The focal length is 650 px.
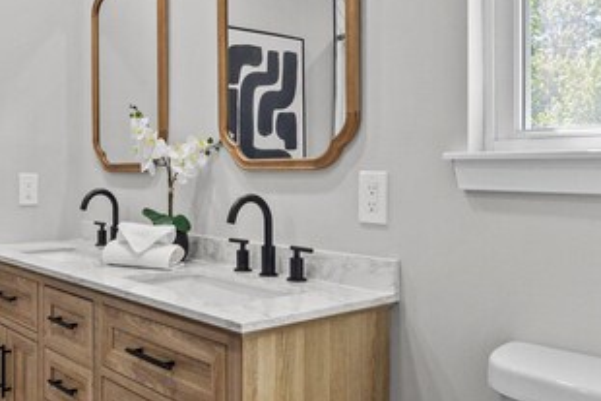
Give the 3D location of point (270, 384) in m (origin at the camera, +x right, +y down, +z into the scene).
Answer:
(-0.07, 0.38, 1.35)

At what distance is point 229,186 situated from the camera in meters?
2.08

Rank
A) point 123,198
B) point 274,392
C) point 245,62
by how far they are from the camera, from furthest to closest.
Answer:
point 123,198
point 245,62
point 274,392

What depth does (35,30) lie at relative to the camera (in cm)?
257

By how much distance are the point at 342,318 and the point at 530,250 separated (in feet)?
1.38

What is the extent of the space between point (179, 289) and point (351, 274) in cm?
45

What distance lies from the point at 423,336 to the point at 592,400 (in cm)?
48

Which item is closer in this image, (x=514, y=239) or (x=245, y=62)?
(x=514, y=239)

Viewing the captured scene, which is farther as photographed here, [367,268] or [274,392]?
[367,268]

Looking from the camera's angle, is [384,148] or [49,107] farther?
[49,107]

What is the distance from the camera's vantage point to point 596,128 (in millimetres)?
1453

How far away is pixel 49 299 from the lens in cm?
191

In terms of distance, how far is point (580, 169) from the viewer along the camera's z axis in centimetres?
138

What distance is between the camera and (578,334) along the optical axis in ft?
4.61

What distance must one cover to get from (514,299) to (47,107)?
1.99m

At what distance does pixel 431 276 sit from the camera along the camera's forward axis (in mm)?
1616

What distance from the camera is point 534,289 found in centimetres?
146

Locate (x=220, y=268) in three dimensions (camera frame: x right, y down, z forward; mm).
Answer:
(-256, 211, 2013)

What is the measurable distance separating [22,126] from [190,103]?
0.83m

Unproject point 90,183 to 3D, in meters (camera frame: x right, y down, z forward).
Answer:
(-0.91, -0.08, 2.70)

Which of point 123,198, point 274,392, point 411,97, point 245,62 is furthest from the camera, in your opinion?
point 123,198

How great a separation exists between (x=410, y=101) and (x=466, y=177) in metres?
0.24

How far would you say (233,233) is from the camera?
2070mm
